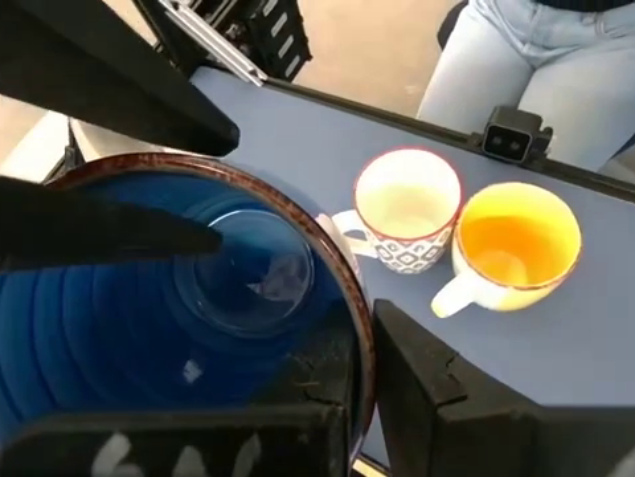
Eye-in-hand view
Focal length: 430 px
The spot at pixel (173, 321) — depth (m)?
Around 0.143m
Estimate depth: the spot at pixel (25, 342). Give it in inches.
Around 4.1in
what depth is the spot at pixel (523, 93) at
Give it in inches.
Around 29.8in
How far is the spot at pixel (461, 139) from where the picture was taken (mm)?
Around 474mm
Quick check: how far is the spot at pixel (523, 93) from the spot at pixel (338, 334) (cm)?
Around 81.5cm
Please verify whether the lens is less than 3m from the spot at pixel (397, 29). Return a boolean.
True
